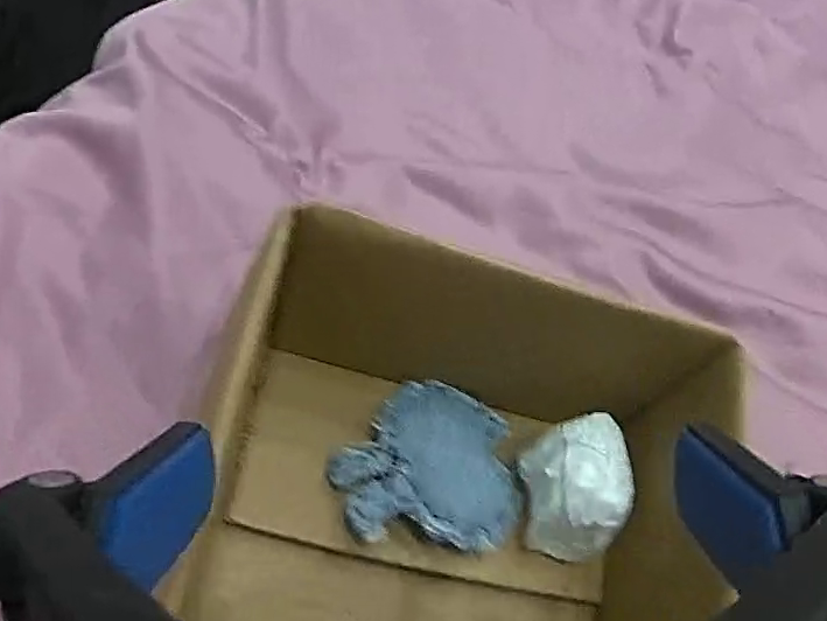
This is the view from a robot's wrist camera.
Which direction, left or right, would a camera pan that heads toward the white crumpled wad? -> Right
If the white crumpled wad were dragged vertically to the bottom of the photo, would the bottom-right quarter contain it? -> Yes
